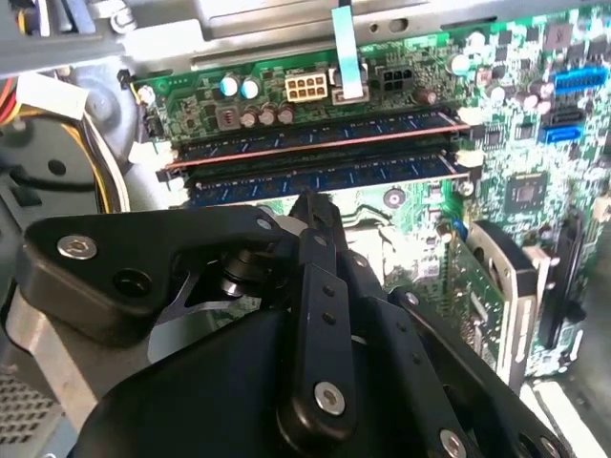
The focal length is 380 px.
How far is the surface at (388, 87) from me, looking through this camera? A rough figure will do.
0.17 m
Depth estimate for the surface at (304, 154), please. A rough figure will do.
0.19 m
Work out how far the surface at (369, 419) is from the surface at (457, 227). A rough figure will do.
0.16 m
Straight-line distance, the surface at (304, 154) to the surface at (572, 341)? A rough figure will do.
0.23 m
